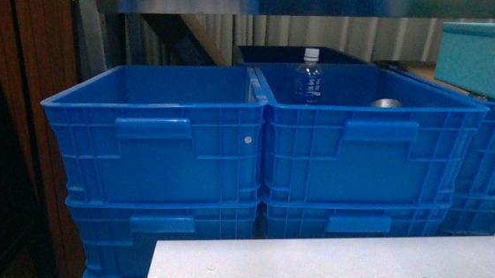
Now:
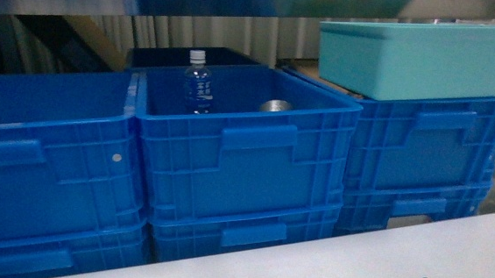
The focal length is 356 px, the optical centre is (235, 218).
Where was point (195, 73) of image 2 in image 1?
[307, 70]
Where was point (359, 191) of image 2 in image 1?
[469, 194]
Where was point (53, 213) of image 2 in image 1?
[187, 184]
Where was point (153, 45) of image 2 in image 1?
[250, 43]
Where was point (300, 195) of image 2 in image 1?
[410, 191]
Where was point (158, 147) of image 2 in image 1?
[284, 133]
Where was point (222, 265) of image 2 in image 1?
[327, 248]
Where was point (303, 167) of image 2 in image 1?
[417, 163]
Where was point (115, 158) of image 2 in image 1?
[246, 140]
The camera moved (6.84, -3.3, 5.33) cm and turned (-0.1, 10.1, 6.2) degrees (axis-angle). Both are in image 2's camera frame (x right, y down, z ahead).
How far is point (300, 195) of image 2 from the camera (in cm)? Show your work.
Same point in image 1: (410, 191)
Lens distortion: small
Corrected for the turn = (410, 191) rotated by (0.1, -10.1, -6.2) degrees = (334, 178)
Shift in x = 334 - 300 = 34 px
Pixels from centre = 334 - 235 = 99 px
Depth = (focal length · move right - pixels from centre · move ahead) / shift = (356 · 6.84 - 99 · 5.33) / 34 = (2435.04 - 527.67) / 34 = 1907.37 / 34 = 56.1 cm
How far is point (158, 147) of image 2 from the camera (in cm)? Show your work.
Same point in image 1: (284, 133)
Lens distortion: small
Corrected for the turn = (284, 133) rotated by (0.1, -10.1, -6.2) degrees = (212, 132)
Shift in x = 212 - 158 = 54 px
Pixels from centre = 212 - 235 = -23 px
Depth = (focal length · move right - pixels from centre · move ahead) / shift = (356 · 6.84 - (-23) · 5.33) / 54 = (2435.04 - (-122.59)) / 54 = 2557.63 / 54 = 47.4 cm
